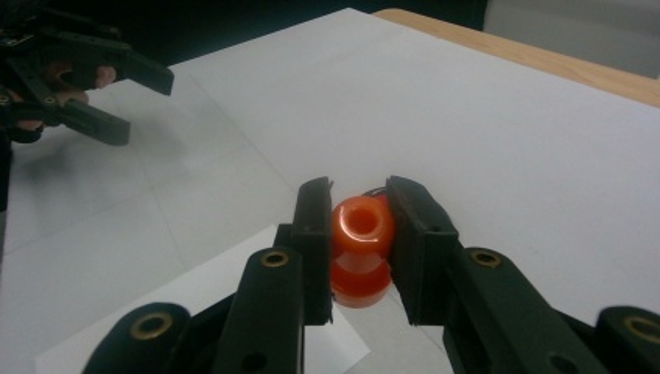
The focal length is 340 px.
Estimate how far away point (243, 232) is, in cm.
23.7
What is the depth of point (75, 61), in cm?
27.3
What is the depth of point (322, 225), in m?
0.078
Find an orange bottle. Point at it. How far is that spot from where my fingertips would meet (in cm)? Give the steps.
Where the fingertips would meet: at (356, 206), depth: about 11.2 cm
Orange bottle: at (363, 222), depth: about 9.4 cm
Ahead = object depth - fingertip depth = 9.4 - 11.2 = -1.8 cm
Right of the fingertips: about 0.1 cm
Down from the fingertips: about 0.3 cm
Distance = sqrt(ahead^2 + right^2 + down^2) = sqrt((-1.8)^2 + 0.1^2 + 0.3^2) = 1.8 cm
